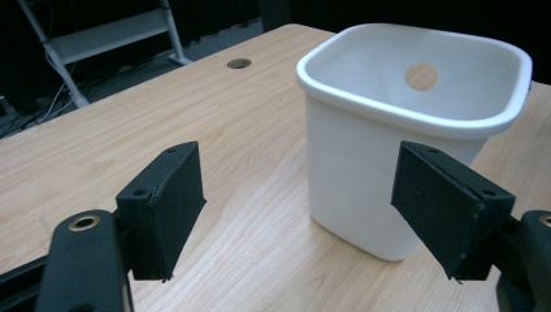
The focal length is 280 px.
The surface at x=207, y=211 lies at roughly 296mm from the camera.
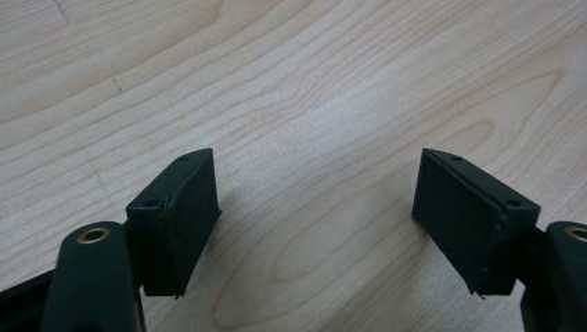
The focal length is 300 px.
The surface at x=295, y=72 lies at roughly 133mm from the camera.
